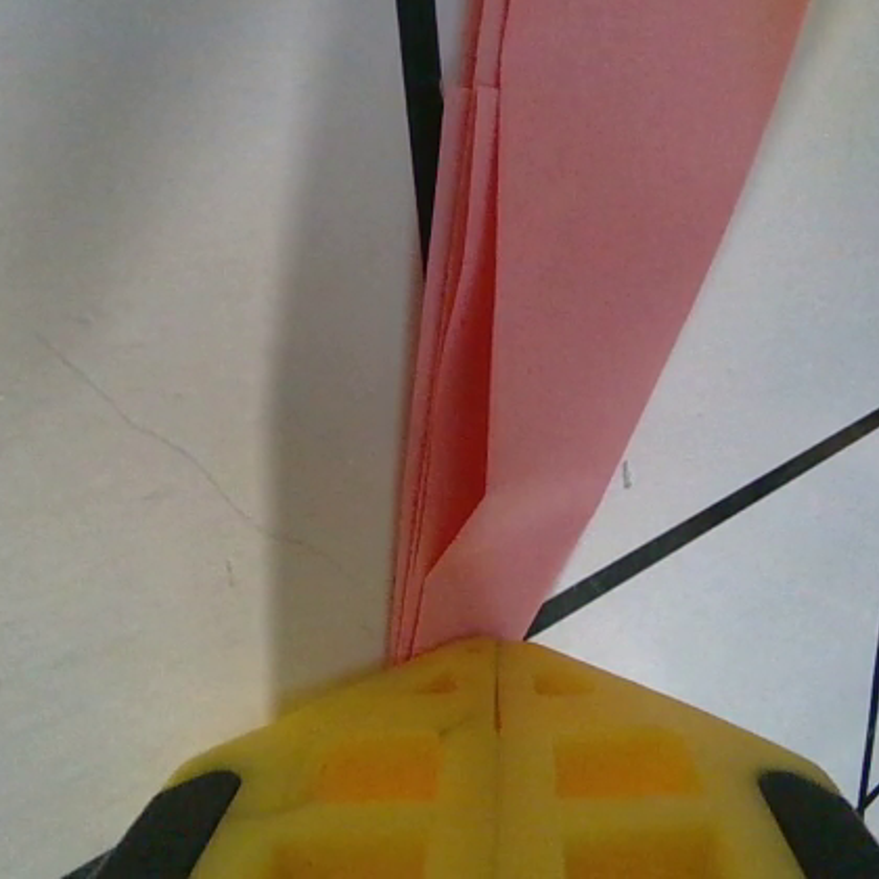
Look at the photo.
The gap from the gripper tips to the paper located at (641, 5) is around 75 millimetres.
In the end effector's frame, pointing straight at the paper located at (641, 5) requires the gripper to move up.
